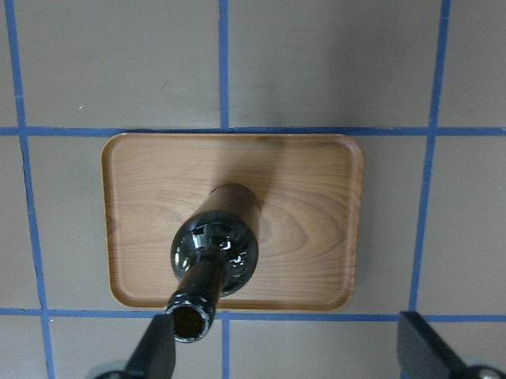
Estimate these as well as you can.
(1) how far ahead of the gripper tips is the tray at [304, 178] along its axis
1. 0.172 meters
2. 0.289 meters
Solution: 2
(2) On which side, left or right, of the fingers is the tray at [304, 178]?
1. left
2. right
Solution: 2
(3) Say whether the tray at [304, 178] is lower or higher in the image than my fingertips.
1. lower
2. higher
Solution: 2
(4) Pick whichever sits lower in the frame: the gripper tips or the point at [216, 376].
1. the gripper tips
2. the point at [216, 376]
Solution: 2
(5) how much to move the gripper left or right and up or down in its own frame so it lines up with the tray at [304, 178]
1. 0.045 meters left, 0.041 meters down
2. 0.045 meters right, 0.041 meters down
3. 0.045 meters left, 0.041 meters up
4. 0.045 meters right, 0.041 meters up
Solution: 4
